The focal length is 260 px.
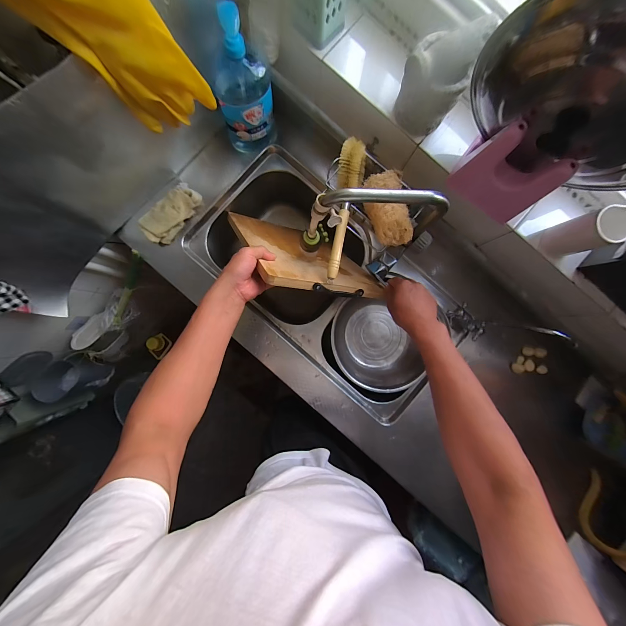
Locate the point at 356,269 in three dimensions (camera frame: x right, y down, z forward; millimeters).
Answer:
(105, -107, 648)

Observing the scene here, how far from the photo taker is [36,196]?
0.451m

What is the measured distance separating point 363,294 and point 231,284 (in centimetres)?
25.5

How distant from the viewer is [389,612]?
19.3 cm

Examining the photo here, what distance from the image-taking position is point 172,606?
0.177 meters

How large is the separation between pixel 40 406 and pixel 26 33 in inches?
40.11

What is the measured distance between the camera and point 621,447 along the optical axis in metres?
0.633

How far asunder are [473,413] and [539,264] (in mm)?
375

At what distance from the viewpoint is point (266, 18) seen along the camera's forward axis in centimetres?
49.9

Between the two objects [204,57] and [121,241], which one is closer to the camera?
[204,57]

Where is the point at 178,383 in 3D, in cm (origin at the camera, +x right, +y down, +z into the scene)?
(-19.2, 10.0, 37.8)

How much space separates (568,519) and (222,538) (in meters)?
0.947

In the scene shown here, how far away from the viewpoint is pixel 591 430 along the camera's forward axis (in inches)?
26.22

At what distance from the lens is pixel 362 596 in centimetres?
20.2

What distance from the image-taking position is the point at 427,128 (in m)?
0.495

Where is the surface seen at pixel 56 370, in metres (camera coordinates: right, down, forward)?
(-0.882, 0.197, 0.909)

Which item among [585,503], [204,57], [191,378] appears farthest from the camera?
[585,503]

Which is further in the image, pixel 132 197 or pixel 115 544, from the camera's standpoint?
pixel 132 197

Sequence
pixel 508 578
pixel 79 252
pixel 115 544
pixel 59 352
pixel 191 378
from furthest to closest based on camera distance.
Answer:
1. pixel 59 352
2. pixel 79 252
3. pixel 191 378
4. pixel 508 578
5. pixel 115 544

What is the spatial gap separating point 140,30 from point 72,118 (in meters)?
0.159

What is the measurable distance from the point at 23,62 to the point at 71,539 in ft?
1.895

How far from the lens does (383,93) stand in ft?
2.348

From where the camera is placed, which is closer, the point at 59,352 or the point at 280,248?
the point at 280,248
